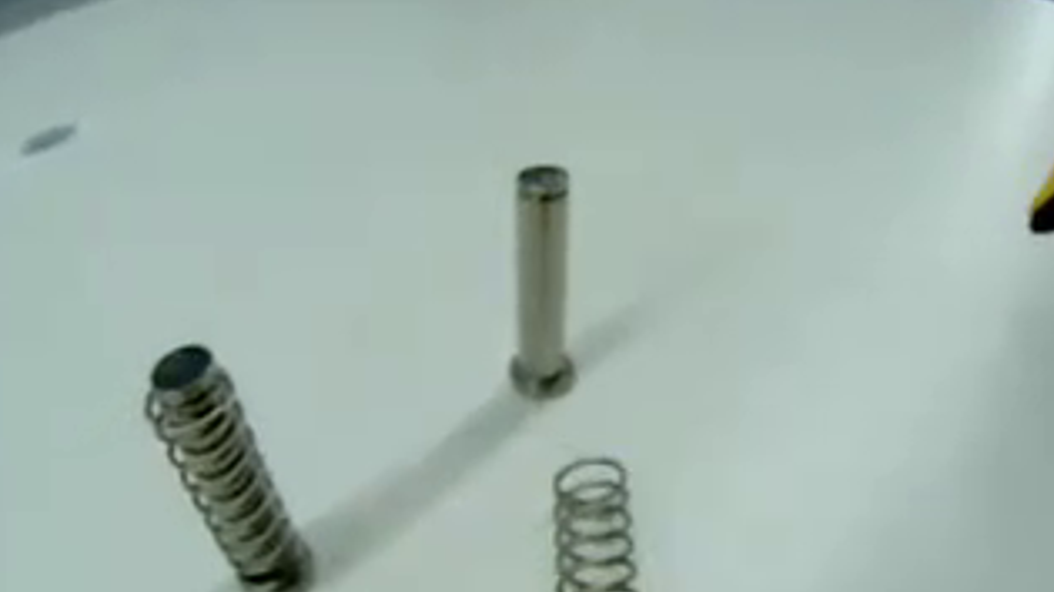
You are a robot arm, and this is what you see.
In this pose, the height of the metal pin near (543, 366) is 5.7 cm.
